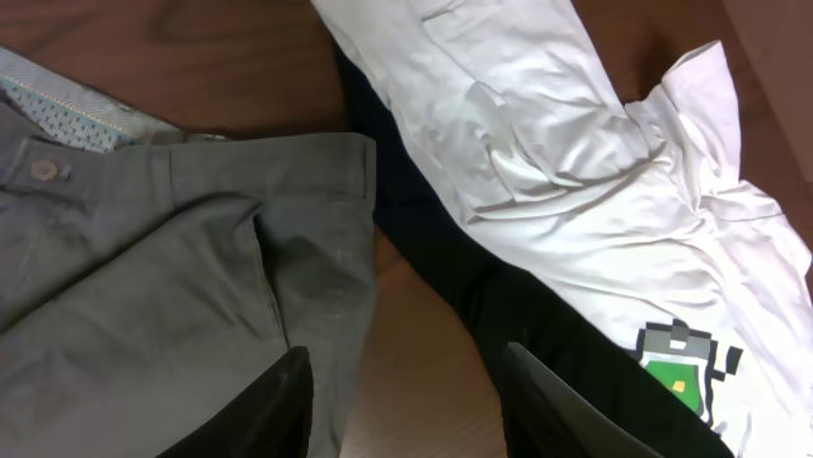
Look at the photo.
Query: Left of the end effector or right of it, where's the white garment at pixel (546,166)?
Result: right
Query: How deep is the white garment at pixel (546,166) relative to the fingertips, in the gripper's pointing direction? Use m. Round it.
Result: 0.26
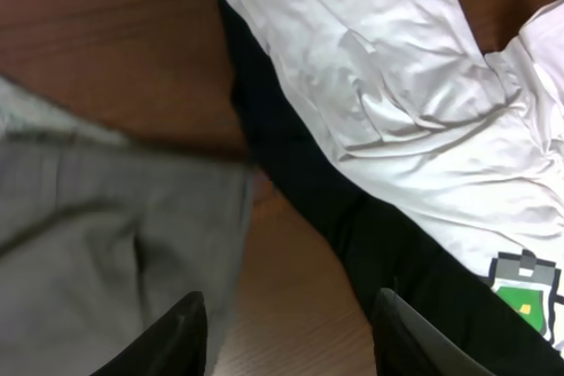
Query: Left of the end effector or right of it, where's the white garment at pixel (439,117)?
Result: right
Query: How deep is the white garment at pixel (439,117) relative to the fingertips, in the gripper's pointing direction? Use m. Round it.
Result: 0.27
